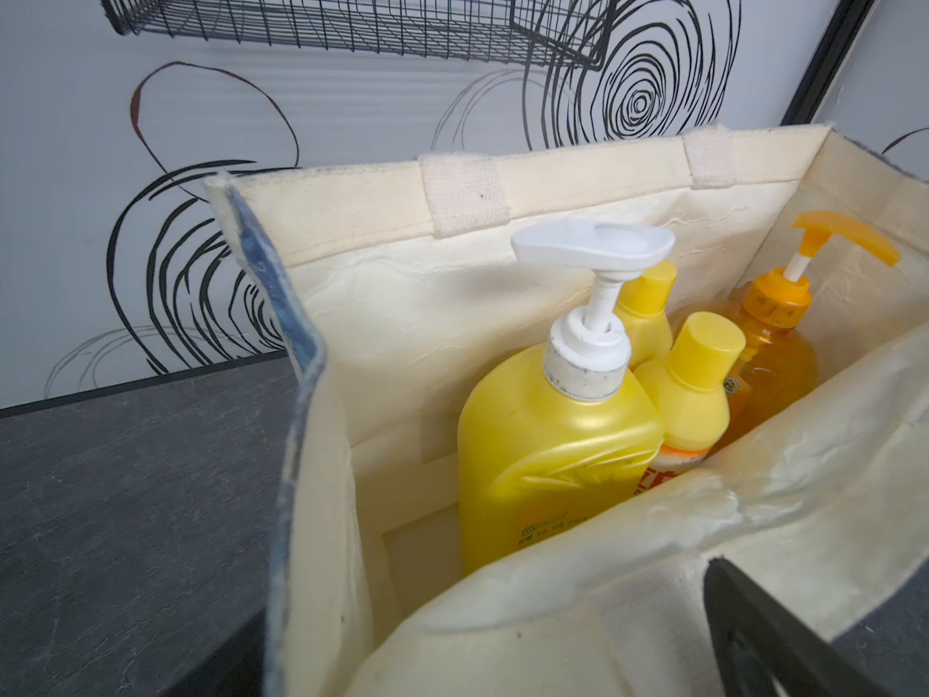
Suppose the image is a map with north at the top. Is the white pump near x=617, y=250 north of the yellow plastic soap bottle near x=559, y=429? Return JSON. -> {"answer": "yes"}
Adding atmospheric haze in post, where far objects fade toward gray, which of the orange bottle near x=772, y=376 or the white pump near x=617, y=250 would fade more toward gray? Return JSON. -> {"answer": "the orange bottle"}
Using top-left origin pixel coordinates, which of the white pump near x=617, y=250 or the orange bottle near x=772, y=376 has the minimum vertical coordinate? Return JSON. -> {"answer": "the white pump"}
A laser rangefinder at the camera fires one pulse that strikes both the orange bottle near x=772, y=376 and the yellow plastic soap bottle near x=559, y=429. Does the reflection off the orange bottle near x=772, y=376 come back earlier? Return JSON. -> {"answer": "no"}
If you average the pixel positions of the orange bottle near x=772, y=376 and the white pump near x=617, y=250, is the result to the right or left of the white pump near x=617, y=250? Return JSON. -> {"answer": "right"}
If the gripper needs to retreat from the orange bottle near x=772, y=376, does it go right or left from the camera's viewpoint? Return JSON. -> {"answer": "left"}
